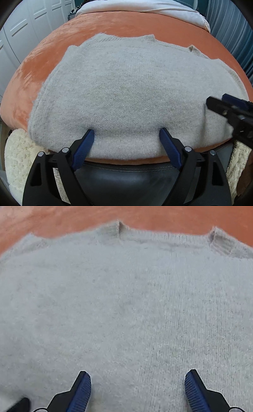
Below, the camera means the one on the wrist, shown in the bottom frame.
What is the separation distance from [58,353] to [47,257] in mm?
135

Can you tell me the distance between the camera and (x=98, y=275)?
0.187 meters

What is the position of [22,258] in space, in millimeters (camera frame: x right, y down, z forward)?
(-142, -71, 235)

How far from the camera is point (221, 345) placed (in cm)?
12.8

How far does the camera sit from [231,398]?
0.104m

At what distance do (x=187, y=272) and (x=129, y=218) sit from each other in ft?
0.570

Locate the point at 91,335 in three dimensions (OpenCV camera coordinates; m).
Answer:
(-0.027, 0.020, 0.149)

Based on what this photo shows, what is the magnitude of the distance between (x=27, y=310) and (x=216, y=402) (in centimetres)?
17.4

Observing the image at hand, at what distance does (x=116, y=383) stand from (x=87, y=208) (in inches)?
13.74

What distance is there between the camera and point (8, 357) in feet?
0.488

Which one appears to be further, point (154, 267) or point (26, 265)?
point (26, 265)

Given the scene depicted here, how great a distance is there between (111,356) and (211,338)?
0.242ft

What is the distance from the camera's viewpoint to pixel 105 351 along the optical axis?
0.139 meters

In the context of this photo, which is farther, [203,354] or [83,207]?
[83,207]

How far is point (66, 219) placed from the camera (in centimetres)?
33.6

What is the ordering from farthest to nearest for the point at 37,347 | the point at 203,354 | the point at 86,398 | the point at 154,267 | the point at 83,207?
1. the point at 83,207
2. the point at 154,267
3. the point at 37,347
4. the point at 203,354
5. the point at 86,398

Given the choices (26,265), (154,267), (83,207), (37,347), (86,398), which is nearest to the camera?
(86,398)

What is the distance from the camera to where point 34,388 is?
0.431 feet

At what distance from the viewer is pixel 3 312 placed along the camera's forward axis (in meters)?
0.181

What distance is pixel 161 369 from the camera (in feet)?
0.410

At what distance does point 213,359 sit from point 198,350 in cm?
1.2

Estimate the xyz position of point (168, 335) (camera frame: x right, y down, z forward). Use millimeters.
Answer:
(31, 19, 139)

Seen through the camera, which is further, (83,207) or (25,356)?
(83,207)
